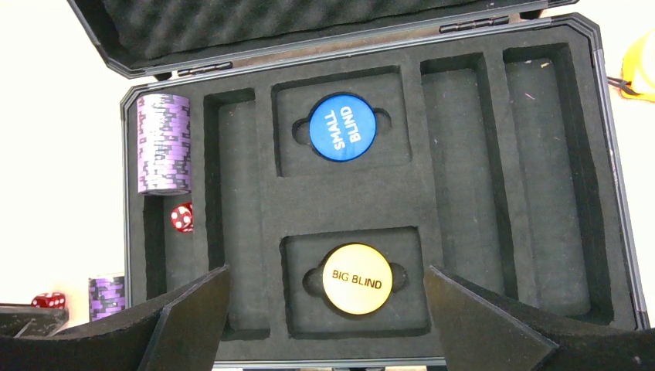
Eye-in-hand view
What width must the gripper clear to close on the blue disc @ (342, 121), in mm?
49 millimeters
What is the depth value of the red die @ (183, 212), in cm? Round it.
25 centimeters
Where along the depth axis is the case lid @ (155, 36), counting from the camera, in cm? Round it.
25 centimeters
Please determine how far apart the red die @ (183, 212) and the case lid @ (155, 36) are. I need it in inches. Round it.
5 inches
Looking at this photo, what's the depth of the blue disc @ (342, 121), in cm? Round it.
24 centimeters
